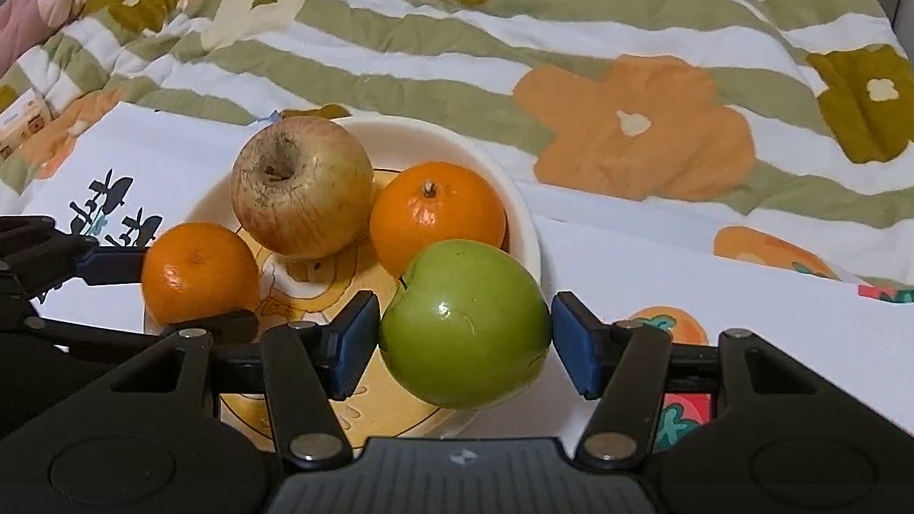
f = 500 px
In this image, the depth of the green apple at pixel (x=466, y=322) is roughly 12.0cm.
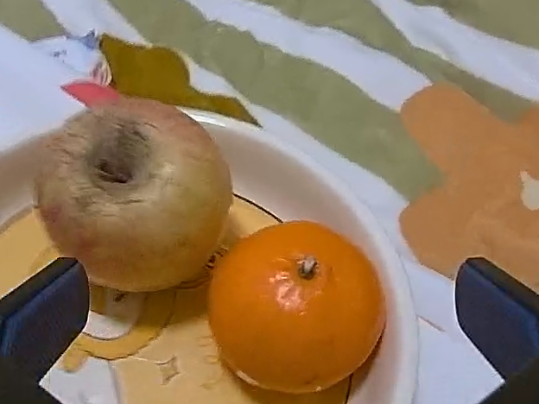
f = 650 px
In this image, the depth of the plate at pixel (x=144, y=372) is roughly 22.2cm.
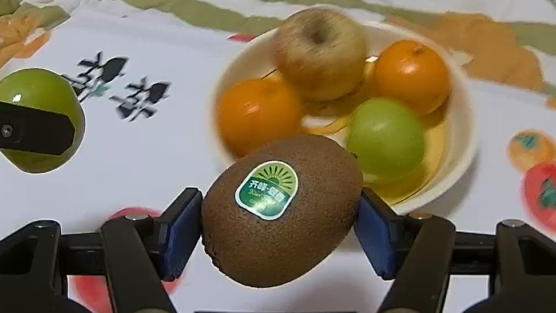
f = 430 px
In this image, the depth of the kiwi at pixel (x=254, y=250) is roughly 11.8cm.
